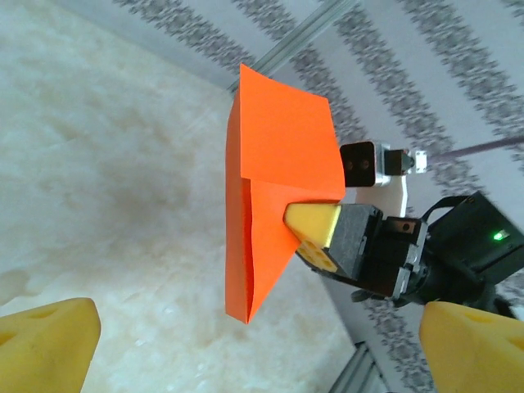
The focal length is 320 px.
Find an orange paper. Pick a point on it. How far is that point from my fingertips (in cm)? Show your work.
Where the fingertips would meet: pixel (259, 316), depth: about 9.4 cm
Orange paper: pixel (282, 155), depth: about 24.9 cm
Forward = object depth - fingertip depth = 24.9 - 9.4 = 15.5 cm
Right of the fingertips: about 1.9 cm
Down from the fingertips: about -6.8 cm
Total distance = sqrt(forward^2 + right^2 + down^2) = sqrt(15.5^2 + 1.9^2 + (-6.8)^2) = 17.0 cm
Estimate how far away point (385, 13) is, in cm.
73.5
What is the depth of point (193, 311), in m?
0.40
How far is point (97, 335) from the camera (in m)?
0.10
